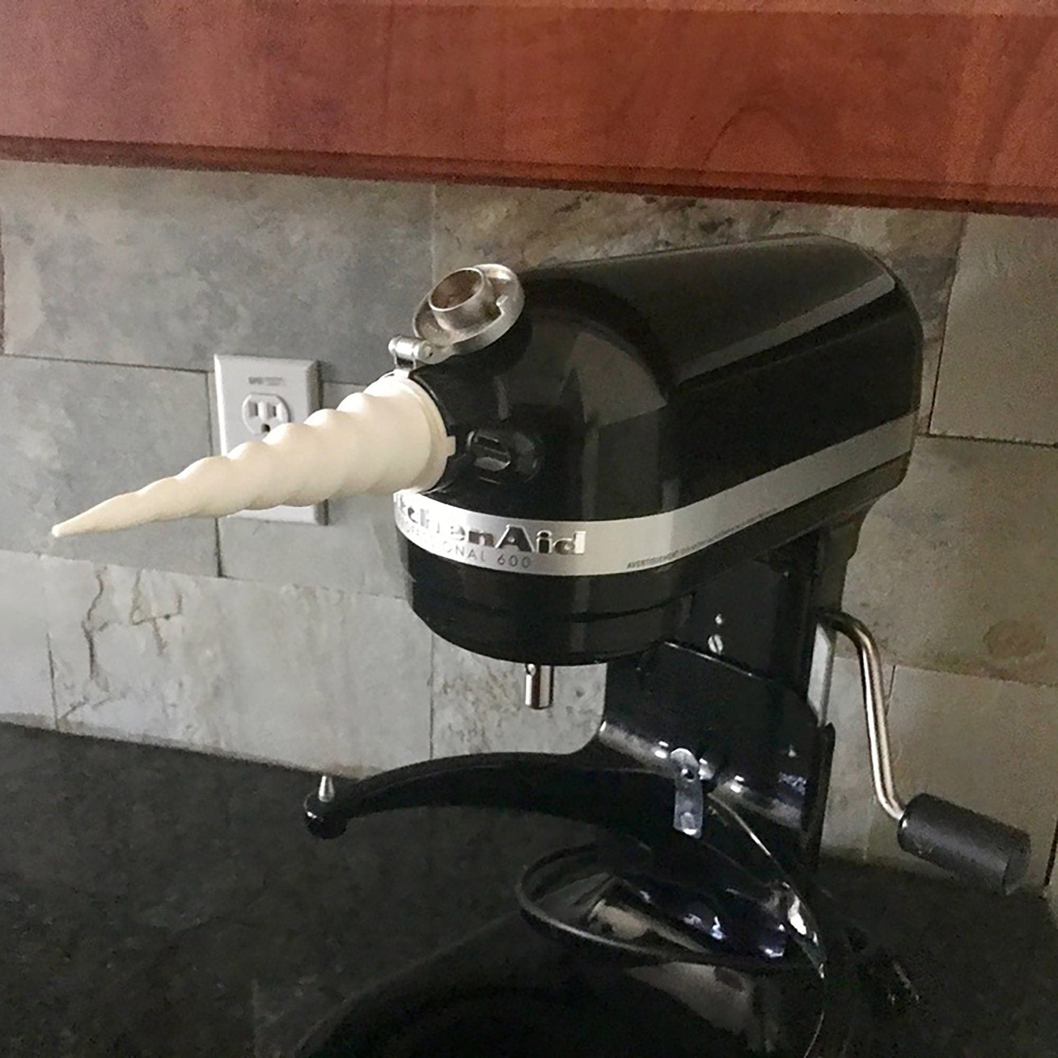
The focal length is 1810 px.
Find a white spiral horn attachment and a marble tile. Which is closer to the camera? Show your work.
White spiral horn attachment: pixel (299, 465), depth: about 81.5 cm
Marble tile: pixel (692, 223), depth: about 125.0 cm
Comparison: 81.5 < 125.0
Closer to the camera: white spiral horn attachment
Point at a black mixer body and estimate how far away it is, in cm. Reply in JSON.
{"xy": [655, 441], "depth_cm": 88.7}
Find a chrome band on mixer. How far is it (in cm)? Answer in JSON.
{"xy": [647, 529], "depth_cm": 90.0}
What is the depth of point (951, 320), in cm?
122.2
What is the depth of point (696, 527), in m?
0.92
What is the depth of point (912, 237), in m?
1.21
